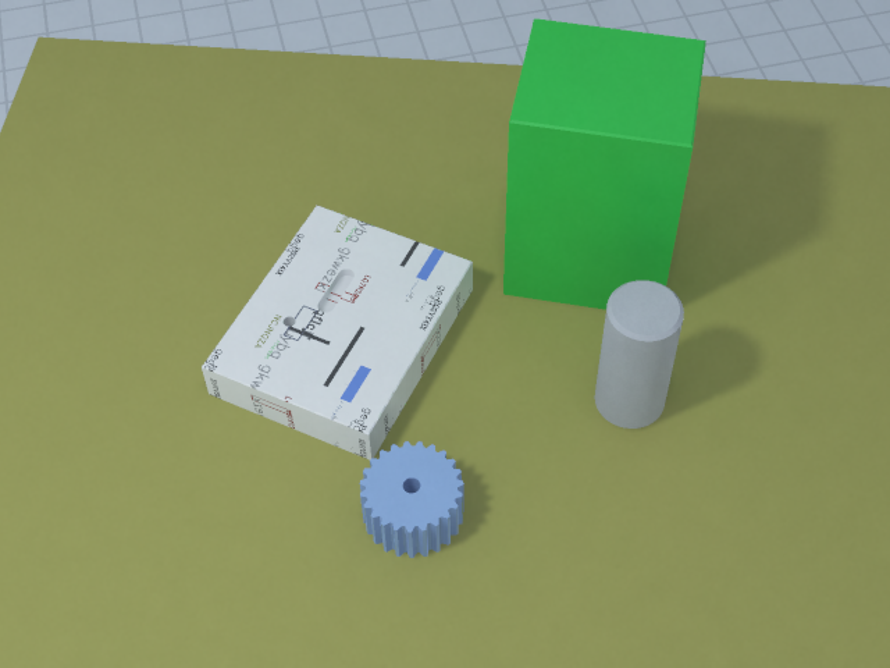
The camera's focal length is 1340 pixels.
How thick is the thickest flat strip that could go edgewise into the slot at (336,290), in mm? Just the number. 7
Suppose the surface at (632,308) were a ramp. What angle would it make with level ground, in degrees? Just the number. 0
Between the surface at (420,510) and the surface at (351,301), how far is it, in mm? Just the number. 96
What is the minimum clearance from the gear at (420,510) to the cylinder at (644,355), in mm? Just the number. 63
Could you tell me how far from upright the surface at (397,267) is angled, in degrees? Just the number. 90
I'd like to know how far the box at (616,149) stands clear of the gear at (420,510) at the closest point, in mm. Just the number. 87
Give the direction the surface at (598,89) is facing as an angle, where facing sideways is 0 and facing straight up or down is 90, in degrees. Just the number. 90
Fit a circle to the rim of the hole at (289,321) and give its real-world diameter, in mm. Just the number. 5
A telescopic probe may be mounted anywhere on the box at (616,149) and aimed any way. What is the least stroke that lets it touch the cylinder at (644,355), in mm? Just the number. 28
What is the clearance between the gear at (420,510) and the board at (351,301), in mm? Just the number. 9
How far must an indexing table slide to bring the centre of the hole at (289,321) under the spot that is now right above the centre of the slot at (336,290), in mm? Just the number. 23
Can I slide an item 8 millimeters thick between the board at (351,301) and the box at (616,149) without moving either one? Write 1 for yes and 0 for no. 1
